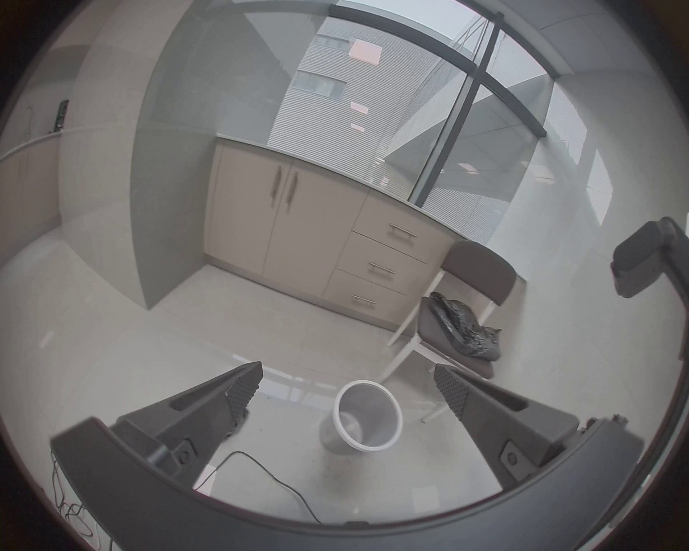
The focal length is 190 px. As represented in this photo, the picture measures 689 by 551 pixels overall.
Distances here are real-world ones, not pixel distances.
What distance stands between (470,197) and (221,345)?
1.887m

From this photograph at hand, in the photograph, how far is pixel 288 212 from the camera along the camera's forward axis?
0.843 m

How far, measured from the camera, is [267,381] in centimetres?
66.5

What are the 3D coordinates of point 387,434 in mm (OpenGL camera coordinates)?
(139, -511, -474)

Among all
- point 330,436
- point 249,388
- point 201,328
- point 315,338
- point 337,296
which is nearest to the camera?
point 249,388

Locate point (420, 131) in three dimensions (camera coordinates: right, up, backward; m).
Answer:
(0.543, 1.030, -1.057)

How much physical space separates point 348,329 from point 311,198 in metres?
0.775

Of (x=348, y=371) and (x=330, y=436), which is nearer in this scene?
(x=330, y=436)

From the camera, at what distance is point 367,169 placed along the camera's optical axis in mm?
1205

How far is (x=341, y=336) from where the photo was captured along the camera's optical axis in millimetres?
1052

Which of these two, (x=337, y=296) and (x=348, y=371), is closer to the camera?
(x=348, y=371)

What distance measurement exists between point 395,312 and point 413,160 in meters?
1.069

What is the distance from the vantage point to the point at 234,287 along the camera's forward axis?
100.8 centimetres

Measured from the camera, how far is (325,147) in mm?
1134

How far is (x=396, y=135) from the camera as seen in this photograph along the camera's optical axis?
1073 millimetres

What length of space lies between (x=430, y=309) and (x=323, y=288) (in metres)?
0.580

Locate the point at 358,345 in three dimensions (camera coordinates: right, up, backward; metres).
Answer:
(0.083, -0.408, -1.043)

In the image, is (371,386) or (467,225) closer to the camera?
(371,386)

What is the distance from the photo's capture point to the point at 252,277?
1.094 m

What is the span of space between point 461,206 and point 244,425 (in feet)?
6.080

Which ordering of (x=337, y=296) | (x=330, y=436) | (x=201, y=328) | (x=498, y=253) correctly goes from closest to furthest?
1. (x=330, y=436)
2. (x=201, y=328)
3. (x=337, y=296)
4. (x=498, y=253)

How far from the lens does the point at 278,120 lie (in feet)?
3.373

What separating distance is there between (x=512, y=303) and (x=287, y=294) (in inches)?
61.23
